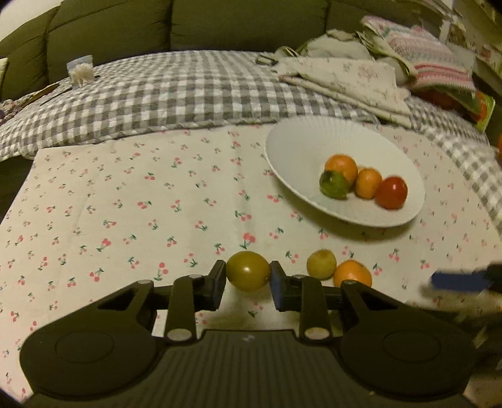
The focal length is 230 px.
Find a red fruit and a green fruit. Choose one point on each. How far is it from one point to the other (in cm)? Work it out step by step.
Red fruit: at (391, 194), depth: about 21.4 cm
Green fruit: at (333, 185), depth: about 23.4 cm
Difference in the image plane: about 6.2 cm
Depth difference = 23.4 - 21.4 = 2.0 cm
Total distance = sqrt(difference in the image plane^2 + depth difference^2) = sqrt(6.2^2 + 2.0^2) = 6.5 cm
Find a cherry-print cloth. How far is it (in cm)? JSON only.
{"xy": [98, 218], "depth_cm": 23.5}
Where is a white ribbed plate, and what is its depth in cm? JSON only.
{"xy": [298, 146], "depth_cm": 30.1}
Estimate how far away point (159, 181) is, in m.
0.280
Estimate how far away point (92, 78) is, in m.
0.431
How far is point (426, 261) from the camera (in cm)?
20.7
